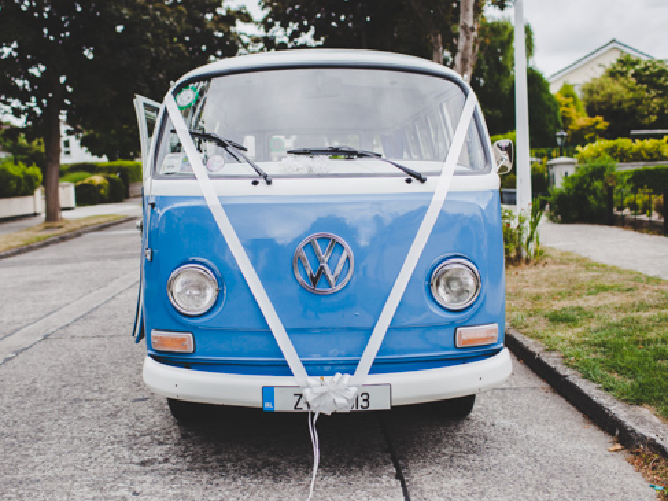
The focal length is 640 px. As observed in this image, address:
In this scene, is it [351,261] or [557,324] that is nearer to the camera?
[351,261]

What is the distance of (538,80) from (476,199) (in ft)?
106

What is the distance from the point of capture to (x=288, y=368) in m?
2.97

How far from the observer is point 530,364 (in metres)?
5.00

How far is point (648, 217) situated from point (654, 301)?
6364 millimetres

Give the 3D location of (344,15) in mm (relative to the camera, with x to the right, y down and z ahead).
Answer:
(382, -8299, 22538)

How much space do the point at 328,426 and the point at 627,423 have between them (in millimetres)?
1628

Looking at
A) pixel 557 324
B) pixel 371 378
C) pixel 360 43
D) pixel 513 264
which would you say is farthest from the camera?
pixel 360 43

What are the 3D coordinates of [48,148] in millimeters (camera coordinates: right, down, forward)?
(-8587, -3054, 18787)

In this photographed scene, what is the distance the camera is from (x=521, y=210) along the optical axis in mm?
8405

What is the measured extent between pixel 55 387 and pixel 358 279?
9.25 ft

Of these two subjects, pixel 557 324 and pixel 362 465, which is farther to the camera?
pixel 557 324

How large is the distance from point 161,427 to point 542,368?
8.97 ft

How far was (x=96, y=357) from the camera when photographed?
532 centimetres

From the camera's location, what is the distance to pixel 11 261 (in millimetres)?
12453

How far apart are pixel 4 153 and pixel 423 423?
4482 centimetres

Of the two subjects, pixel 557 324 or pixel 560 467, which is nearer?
pixel 560 467

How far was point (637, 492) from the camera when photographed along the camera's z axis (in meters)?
2.97

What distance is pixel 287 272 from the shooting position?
2.95 metres

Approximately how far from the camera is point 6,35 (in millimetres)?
15211

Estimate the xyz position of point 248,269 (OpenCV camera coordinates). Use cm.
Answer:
(-40, 9, 294)

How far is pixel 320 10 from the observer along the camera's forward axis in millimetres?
23061

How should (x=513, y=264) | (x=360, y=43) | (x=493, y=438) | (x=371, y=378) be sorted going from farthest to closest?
1. (x=360, y=43)
2. (x=513, y=264)
3. (x=493, y=438)
4. (x=371, y=378)
